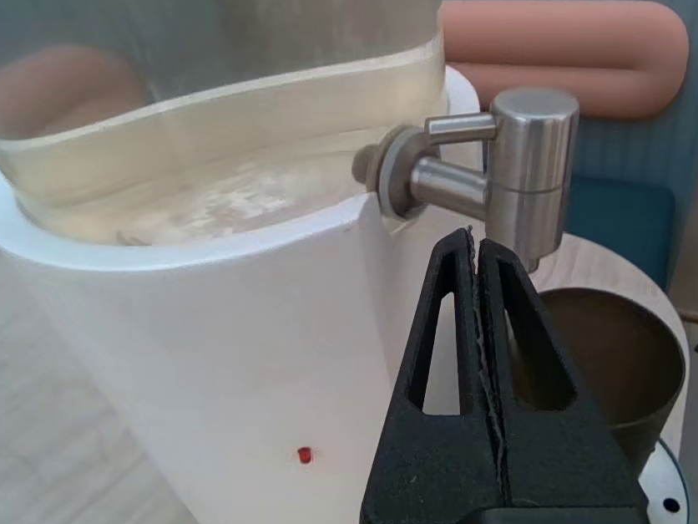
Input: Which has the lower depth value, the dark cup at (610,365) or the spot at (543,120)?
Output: The spot at (543,120)
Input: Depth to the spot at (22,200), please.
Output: 225 millimetres
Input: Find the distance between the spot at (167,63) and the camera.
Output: 189 millimetres
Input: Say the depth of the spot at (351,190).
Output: 223 millimetres
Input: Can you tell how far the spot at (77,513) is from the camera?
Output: 423 millimetres
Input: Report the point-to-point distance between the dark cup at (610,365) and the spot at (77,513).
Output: 392 millimetres
